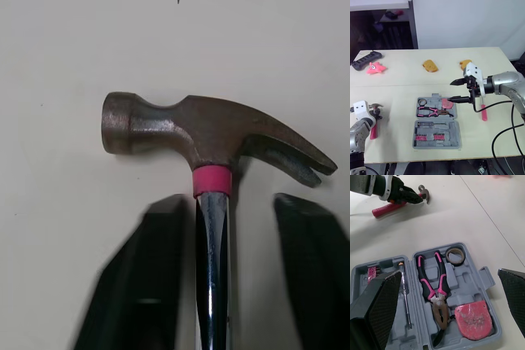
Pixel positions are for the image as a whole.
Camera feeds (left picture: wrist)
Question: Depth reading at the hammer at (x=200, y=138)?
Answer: about 3.8 in

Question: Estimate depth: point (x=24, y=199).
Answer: about 4.3 in

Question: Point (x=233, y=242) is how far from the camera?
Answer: about 3.9 in

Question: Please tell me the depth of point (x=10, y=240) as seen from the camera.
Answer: about 4.1 in

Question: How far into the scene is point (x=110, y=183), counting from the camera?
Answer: about 4.3 in

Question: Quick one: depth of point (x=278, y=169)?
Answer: about 4.3 in

